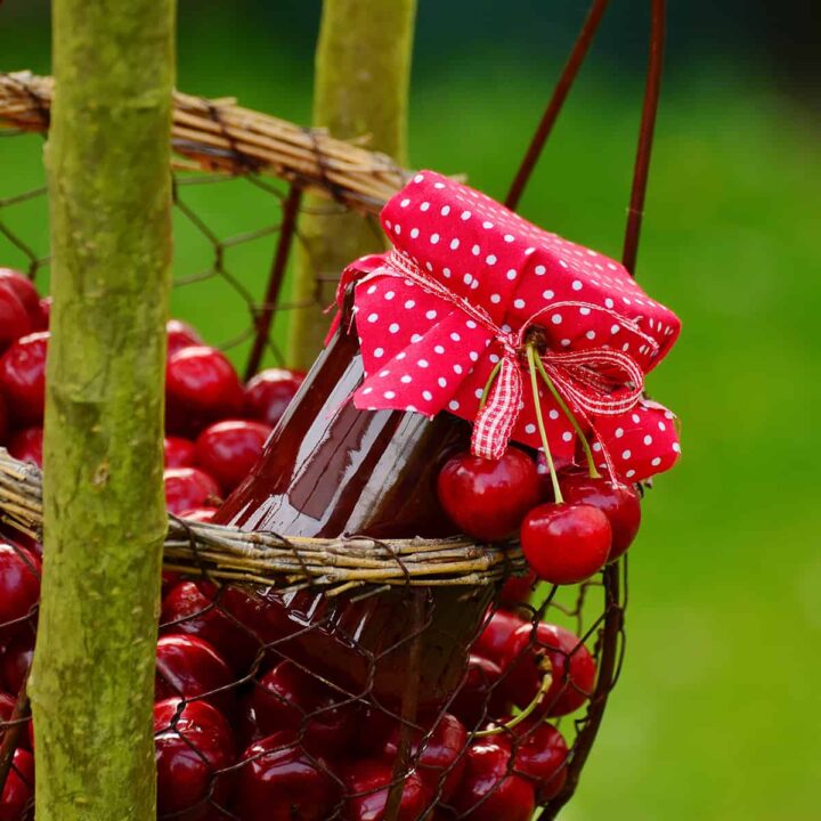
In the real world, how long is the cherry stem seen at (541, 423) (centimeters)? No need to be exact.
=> 4 cm
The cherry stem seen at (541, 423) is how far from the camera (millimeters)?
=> 501 mm
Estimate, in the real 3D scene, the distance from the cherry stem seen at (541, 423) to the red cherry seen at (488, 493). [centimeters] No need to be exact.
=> 2 cm
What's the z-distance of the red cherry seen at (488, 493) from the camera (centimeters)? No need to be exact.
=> 50 cm
